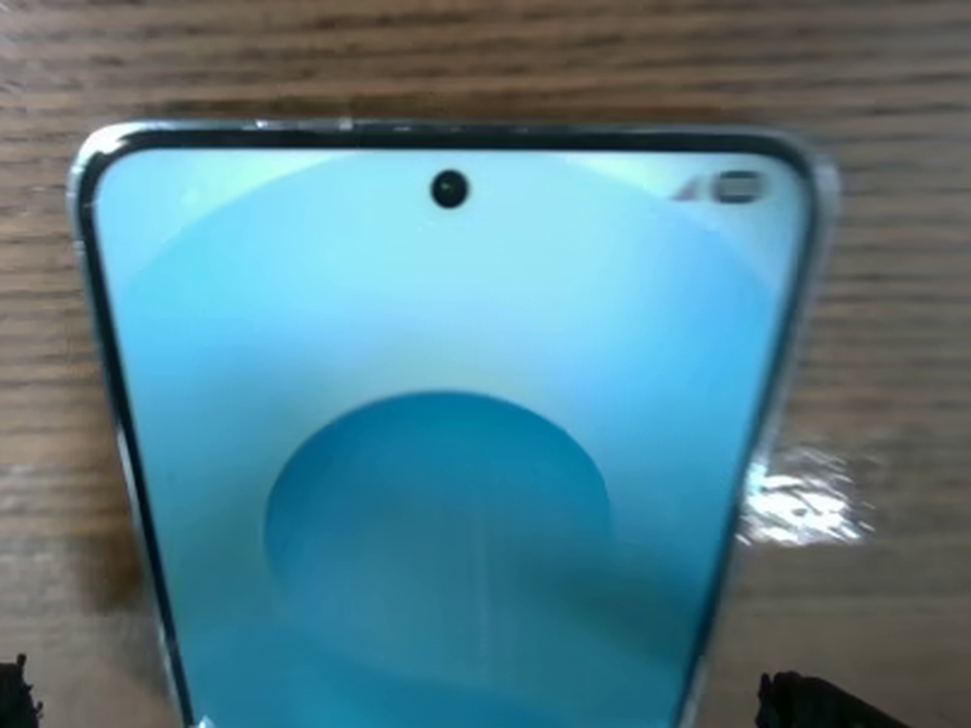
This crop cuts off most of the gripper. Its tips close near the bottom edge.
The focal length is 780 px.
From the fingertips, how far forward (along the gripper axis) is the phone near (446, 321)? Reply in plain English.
Along the tool axis, the phone near (446, 321) sits beyond the tool tip by 0.006 m.

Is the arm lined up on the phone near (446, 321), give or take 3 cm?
No

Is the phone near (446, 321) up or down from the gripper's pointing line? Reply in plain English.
For pointing at the phone near (446, 321), the required vertical shift in the tool frame is up.

